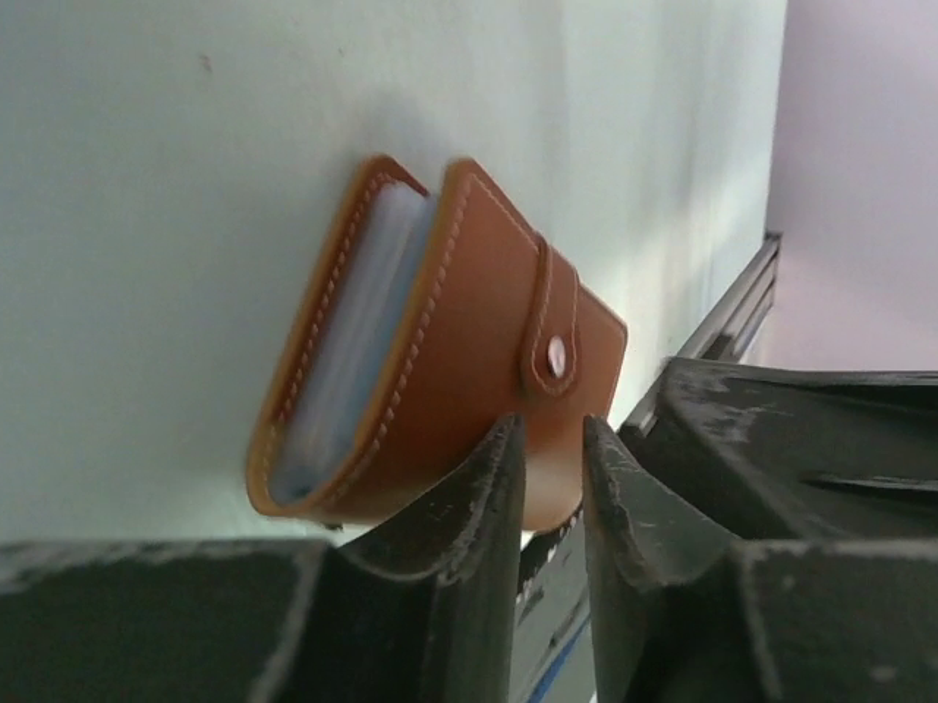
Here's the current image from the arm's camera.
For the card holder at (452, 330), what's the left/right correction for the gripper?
0.7 inches left
